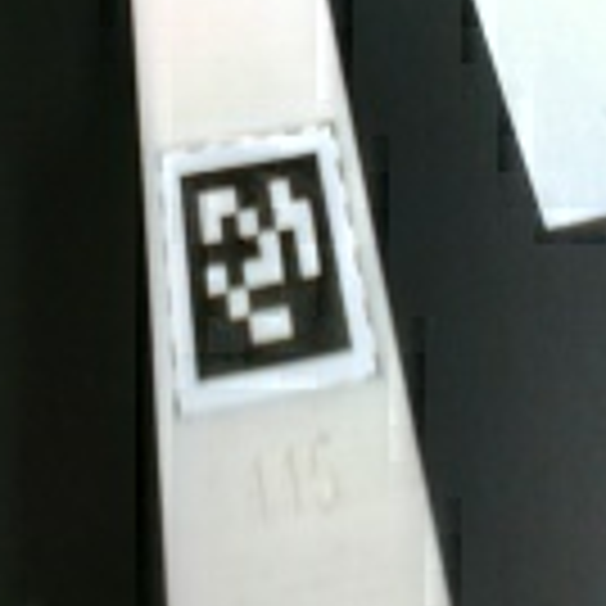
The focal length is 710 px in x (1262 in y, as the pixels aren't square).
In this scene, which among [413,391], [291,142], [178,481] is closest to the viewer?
[178,481]

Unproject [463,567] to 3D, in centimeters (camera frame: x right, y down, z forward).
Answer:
(2.5, 2.3, 11.4)

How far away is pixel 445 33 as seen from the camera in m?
0.160

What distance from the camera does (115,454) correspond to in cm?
11.5

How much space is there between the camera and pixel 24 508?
0.110 meters

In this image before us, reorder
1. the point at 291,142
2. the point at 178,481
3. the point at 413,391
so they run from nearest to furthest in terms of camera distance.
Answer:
the point at 178,481 < the point at 291,142 < the point at 413,391

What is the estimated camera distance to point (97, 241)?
0.429 feet

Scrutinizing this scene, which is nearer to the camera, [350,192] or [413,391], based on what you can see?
[350,192]

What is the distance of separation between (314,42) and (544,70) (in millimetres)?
70

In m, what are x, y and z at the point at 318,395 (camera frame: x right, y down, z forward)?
(0.002, 0.006, 0.086)

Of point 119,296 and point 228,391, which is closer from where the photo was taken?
point 228,391

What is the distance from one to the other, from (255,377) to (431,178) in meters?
0.069

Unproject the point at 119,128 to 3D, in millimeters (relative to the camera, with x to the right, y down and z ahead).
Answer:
(-37, -20, 142)

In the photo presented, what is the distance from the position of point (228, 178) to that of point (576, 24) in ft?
0.333

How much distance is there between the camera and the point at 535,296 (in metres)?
0.135

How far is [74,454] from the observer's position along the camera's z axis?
11.4 centimetres

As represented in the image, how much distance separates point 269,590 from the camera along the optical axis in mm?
76

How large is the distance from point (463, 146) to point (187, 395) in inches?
3.24

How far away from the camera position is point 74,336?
0.403 ft

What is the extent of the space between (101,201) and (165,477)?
0.063 m

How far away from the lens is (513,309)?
5.26 inches
